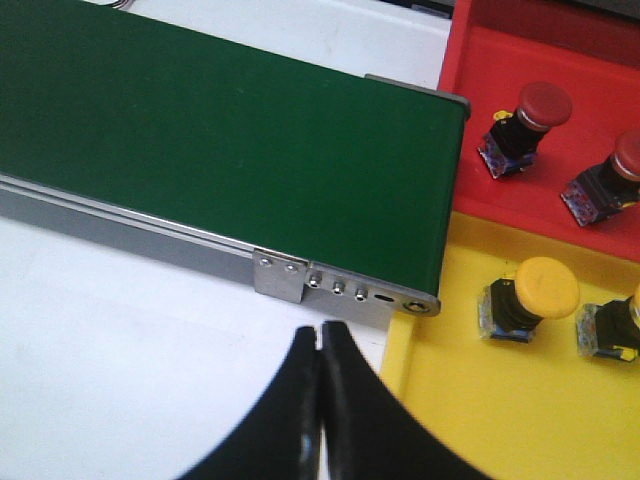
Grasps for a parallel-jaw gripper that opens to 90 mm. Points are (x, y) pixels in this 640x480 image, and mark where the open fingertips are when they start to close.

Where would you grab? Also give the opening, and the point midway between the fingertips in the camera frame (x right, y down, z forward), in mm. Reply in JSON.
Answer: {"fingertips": [[493, 108], [563, 148]], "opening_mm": 59, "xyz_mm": [158, -75, 372]}

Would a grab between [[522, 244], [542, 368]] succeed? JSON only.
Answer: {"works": true}

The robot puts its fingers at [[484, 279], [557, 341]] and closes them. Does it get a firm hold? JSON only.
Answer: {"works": true}

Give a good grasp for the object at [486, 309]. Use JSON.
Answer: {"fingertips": [[470, 279], [583, 324]]}

